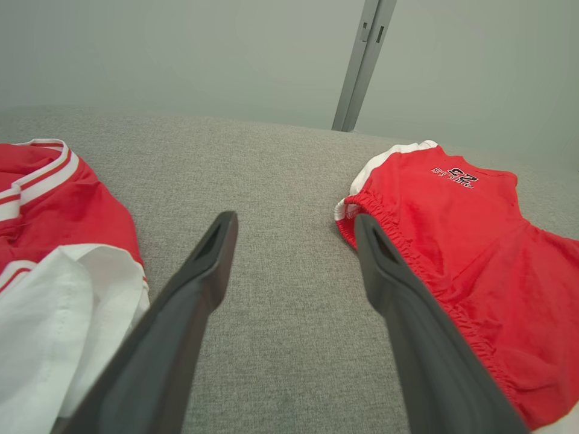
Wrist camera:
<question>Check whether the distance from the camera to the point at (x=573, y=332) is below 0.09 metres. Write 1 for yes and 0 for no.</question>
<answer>0</answer>
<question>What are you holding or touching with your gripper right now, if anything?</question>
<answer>I'm not holding anything; there is nothing between my fingers.</answer>
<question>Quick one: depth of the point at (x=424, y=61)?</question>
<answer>roughly 0.652 metres</answer>
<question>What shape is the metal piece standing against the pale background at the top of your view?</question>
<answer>A long, straight, narrow bar</answer>
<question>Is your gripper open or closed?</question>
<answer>It's open.</answer>
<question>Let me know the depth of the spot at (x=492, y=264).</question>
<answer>roughly 0.238 metres</answer>
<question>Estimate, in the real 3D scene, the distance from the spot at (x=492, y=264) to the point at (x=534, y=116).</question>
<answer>roughly 0.837 metres</answer>
